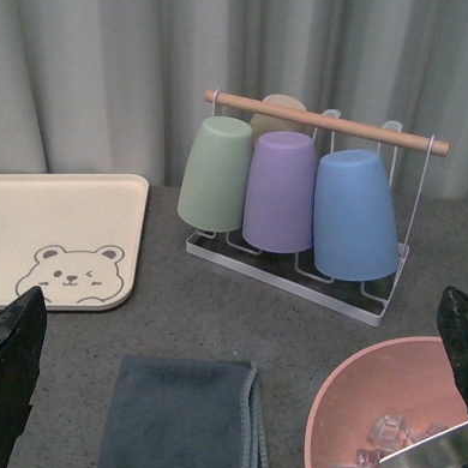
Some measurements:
Aligning the TCP with the pink bowl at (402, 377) requires a shift to the right.
The lateral correction needed for the grey cloth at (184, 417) is to the left.
In the gripper frame, the grey cloth's up/down displacement from the approach line is 10.7 in down.
Looking through the camera, the pink bowl is about 13.1 in away.
